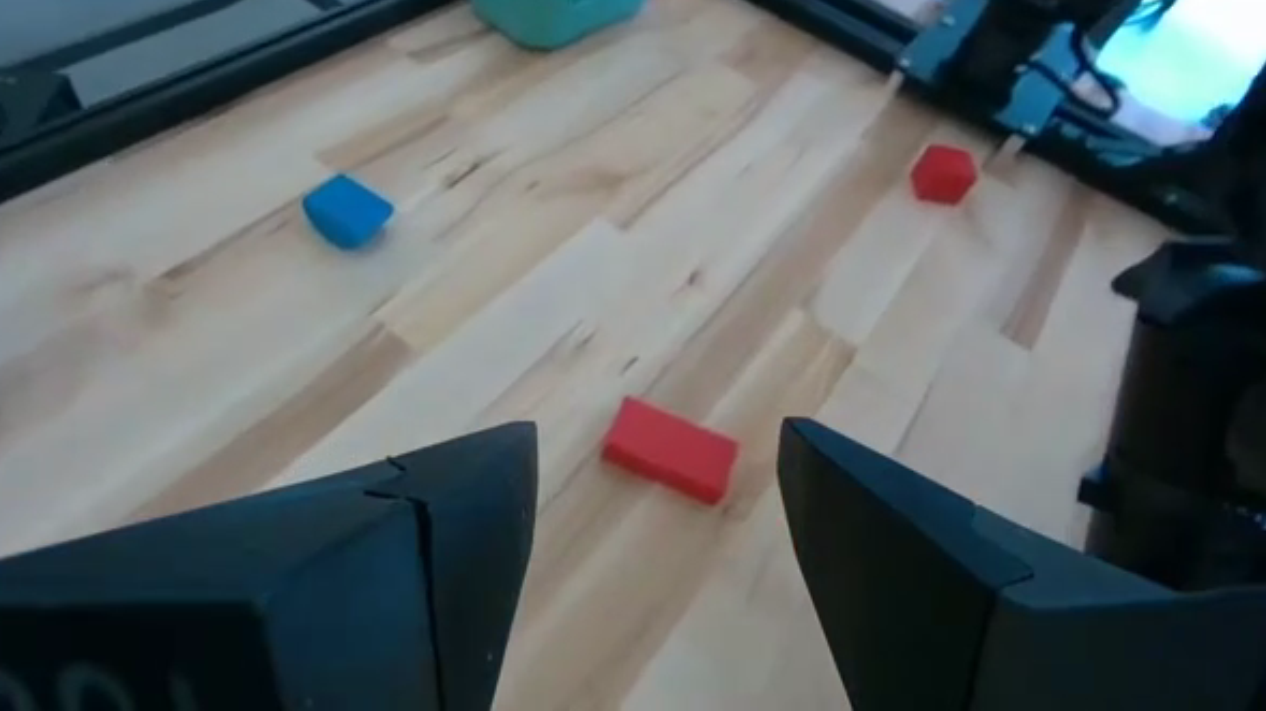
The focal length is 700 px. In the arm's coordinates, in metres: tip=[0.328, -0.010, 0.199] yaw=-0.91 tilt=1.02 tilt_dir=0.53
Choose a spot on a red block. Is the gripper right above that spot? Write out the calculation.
Red block: pixel (660, 445)
Spot straight below the gripper: (510, 700)
Gap right in the image ≈ 0.062 m
Gap up in the image ≈ 0.110 m
Image right, in the arm's axes = (cos(yaw), sin(yaw)) = (cos(-0.91), sin(-0.91)) = (0.614, -0.790)
Image up, in the arm's axes = (-sin(yaw), cos(yaw)) = (0.790, 0.614)
Move = gap right × image right + gap up × image up = 0.062 × (0.614, -0.790) + 0.110 × (0.790, 0.614) = (0.125, 0.019) m
New position = tip + move = (0.328, -0.010) + (0.125, 0.019) = (0.453, 0.009) m
Distance to move = √(0.125² + 0.019²) = 0.126 m
Lined up (within 0.02 m)? 0.126 ≥ 0.02, so no
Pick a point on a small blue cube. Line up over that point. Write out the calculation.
Small blue cube: pixel (351, 213)
Spot straight below the gripper: (510, 700)
Gap right in the image ≈ -0.109 m
Gap up in the image ≈ 0.232 m
Image right, in the arm's axes = (cos(yaw), sin(yaw)) = (cos(-0.91), sin(-0.91)) = (0.614, -0.790)
Image up, in the arm's axes = (-sin(yaw), cos(yaw)) = (0.790, 0.614)
Move = gap right × image right + gap up × image up = -0.109 × (0.614, -0.790) + 0.232 × (0.790, 0.614) = (0.116, 0.229) m
New position = tip + move = (0.328, -0.010) + (0.116, 0.229) = (0.444, 0.219) m
Distance to move = √(0.116² + 0.229²) = 0.257 m
Lined up before the move (within 0.02 m)? 0.257 ≥ 0.02, so no
